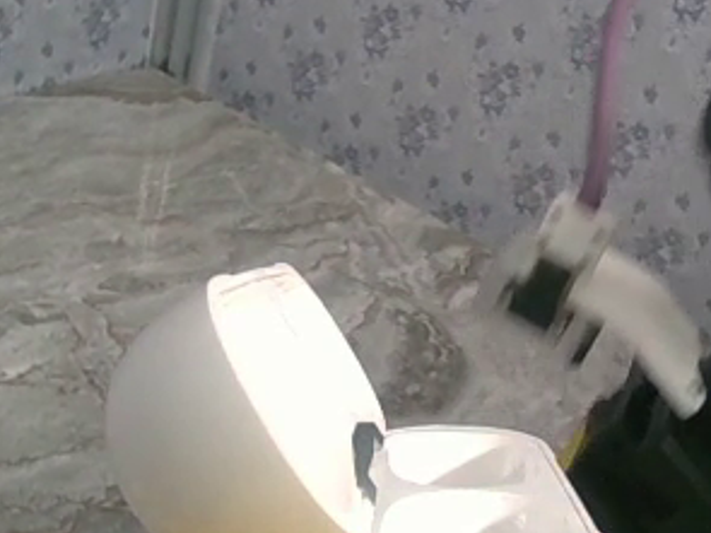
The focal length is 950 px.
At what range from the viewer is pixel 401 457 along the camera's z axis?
92 mm

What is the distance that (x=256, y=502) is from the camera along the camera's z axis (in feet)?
0.204

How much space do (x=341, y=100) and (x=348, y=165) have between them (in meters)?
0.059

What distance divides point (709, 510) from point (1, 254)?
0.448 meters

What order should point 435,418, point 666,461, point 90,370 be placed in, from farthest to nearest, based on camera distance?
point 435,418, point 90,370, point 666,461

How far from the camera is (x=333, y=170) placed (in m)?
0.788

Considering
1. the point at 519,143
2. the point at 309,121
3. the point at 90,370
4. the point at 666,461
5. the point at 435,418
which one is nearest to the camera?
the point at 666,461

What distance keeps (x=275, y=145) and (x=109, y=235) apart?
214 millimetres

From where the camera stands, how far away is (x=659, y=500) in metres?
0.274

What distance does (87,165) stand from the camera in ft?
2.265

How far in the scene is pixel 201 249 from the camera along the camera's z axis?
2.080ft

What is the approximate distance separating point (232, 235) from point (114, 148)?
0.127 m

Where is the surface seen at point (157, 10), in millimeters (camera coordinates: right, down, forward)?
(-175, -228, 888)

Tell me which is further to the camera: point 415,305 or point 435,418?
point 415,305

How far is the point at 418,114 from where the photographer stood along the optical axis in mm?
826

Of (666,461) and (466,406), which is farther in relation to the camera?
(466,406)

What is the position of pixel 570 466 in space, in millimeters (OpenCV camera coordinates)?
(68, 64, 293)

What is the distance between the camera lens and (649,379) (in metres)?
0.290

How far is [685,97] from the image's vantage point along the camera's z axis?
70.1 cm

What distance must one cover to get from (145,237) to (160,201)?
5.2 centimetres

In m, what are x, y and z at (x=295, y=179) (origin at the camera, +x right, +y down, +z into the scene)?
(-0.046, -0.067, 0.757)

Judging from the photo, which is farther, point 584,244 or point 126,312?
point 126,312

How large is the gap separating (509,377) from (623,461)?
32.1 centimetres
